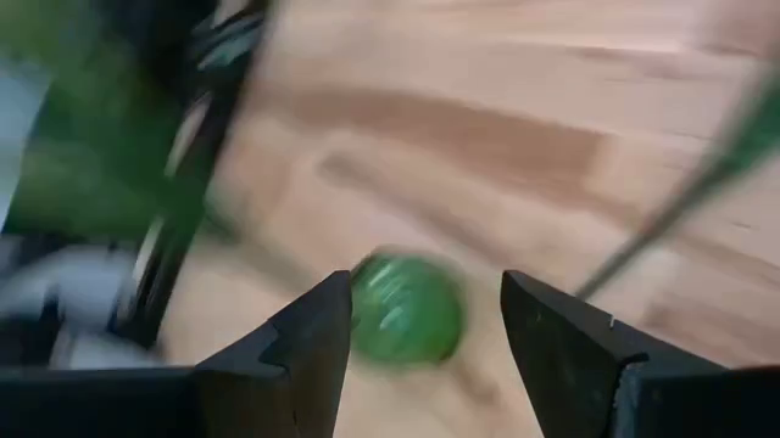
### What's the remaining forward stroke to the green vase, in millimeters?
about 87 millimeters

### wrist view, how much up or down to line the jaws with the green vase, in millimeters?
64 millimeters down

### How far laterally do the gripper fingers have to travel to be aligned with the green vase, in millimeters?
5 millimeters to the left

